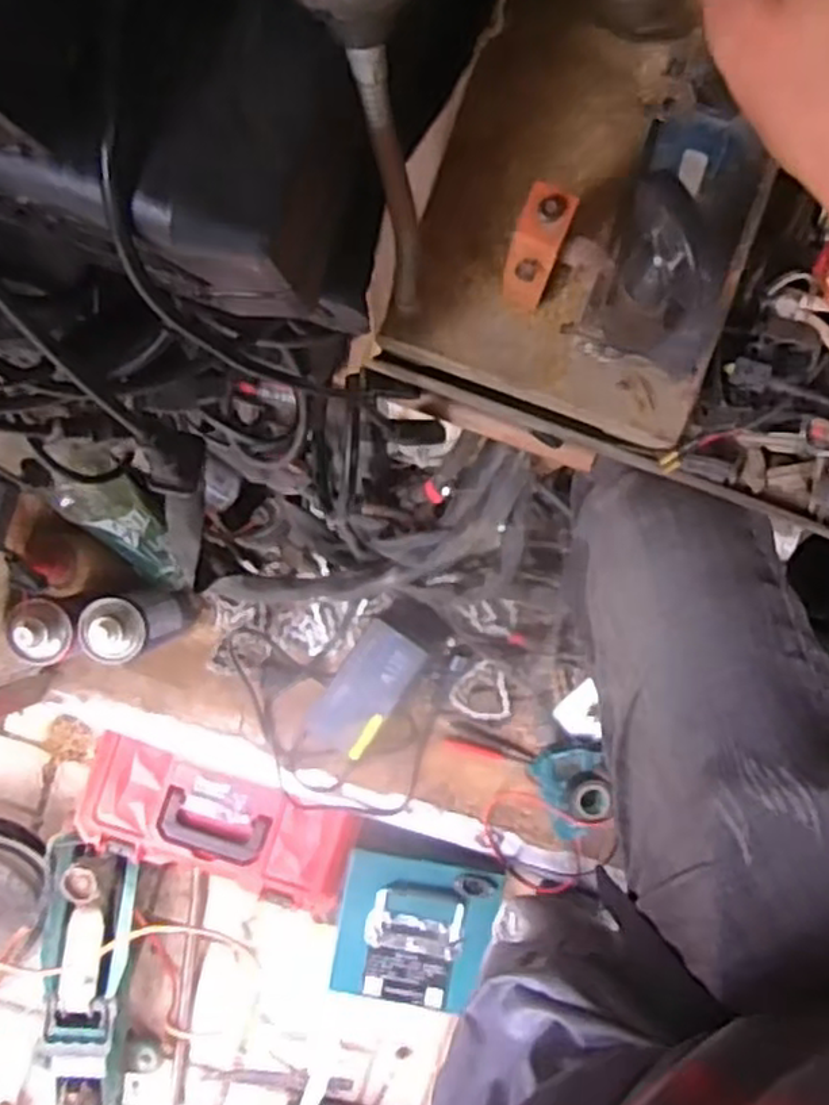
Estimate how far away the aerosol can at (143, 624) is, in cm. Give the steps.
Edge pixels: (74, 630), (197, 614)
Actual span ≈ 12.9 cm
Apparent span = √((197 − 74)² + (630 − 614)²) = 124 px
Focal length ≈ 870 px
Distance = focal length × actual span ÷ apparent span = 870 × 12.9 ÷ 124 = 90.5 cm
